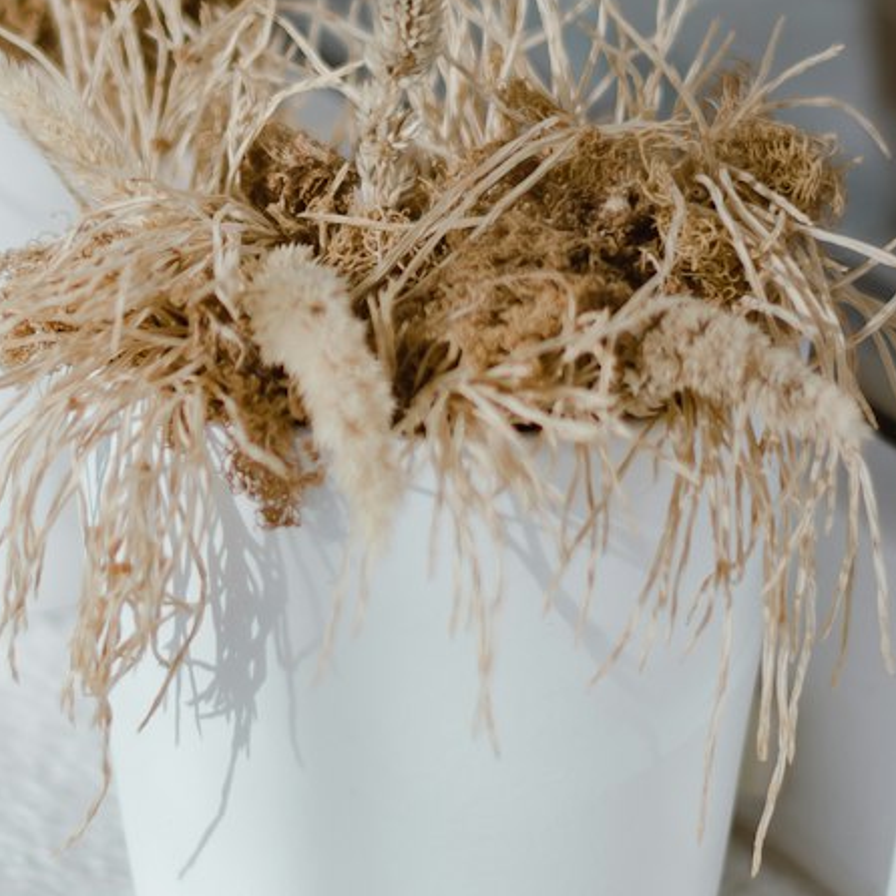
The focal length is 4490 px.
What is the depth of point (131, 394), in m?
0.832
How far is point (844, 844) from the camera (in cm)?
93.5
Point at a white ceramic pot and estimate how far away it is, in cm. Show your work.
Location: (418, 808)
Opposite edges: (123, 814), (732, 778)
Size in the image = √((732 − 123)² + (814 − 778)²) = 610 px
Real size ≈ 11.6 cm
Depth = focal length × real size ÷ size in the image = 4490 × 11.6 ÷ 610 = 85.4 cm
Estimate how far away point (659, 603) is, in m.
0.836
